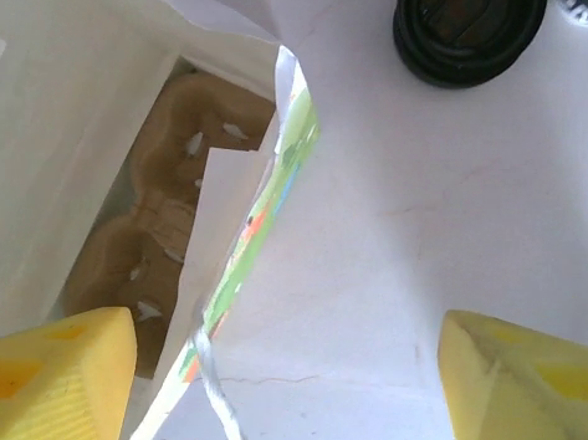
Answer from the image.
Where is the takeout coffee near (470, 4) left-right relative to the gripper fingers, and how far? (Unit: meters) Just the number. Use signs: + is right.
0.120
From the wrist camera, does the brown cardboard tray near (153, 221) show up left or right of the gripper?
left
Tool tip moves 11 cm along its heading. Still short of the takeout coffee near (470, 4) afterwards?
yep
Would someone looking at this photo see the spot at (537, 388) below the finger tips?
yep
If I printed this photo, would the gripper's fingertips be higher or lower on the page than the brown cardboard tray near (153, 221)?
lower
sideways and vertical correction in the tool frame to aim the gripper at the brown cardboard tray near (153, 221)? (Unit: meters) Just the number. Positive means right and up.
[-0.096, -0.126]
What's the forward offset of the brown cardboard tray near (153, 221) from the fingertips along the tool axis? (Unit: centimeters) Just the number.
22.4
